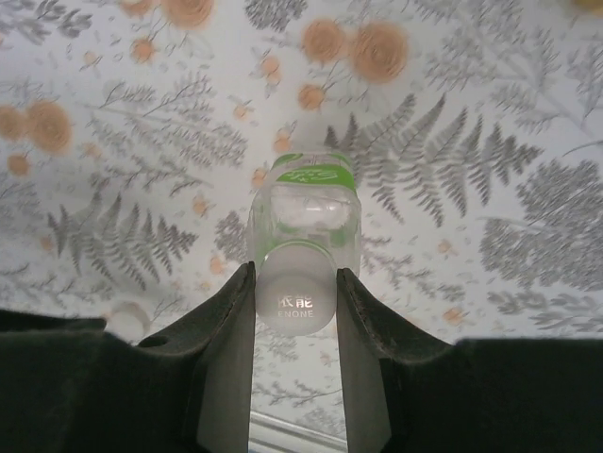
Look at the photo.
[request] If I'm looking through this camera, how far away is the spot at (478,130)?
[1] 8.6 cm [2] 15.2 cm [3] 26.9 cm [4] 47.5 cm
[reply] 3
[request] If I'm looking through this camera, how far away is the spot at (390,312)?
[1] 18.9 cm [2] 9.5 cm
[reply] 2
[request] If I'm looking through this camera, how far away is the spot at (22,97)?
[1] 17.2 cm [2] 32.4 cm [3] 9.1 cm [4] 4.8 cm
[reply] 2
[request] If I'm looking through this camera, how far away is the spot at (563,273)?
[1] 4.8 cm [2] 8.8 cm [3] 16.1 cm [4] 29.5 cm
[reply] 4
